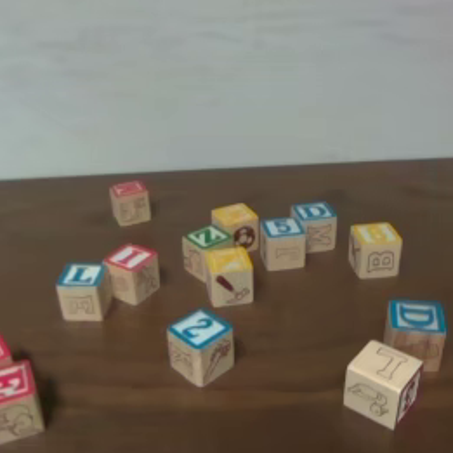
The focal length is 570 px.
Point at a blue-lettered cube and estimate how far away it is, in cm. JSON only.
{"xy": [417, 318], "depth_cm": 33.2}
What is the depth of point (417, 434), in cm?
29.9
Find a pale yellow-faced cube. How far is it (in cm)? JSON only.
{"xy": [374, 236], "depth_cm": 42.2}
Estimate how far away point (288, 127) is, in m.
0.60
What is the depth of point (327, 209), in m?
0.46
